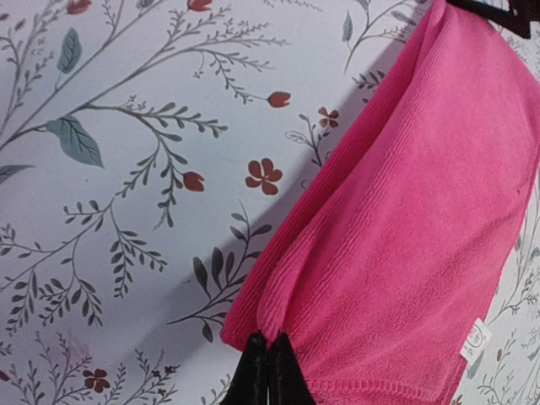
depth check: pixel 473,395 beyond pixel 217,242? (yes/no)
yes
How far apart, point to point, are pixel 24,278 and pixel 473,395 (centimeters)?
29.8
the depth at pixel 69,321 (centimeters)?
10.3
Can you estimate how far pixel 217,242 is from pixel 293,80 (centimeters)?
8.7
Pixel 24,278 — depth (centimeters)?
10.0
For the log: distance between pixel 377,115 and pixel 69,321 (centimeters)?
18.0
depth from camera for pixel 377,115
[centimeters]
13.4
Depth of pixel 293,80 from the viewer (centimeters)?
13.7
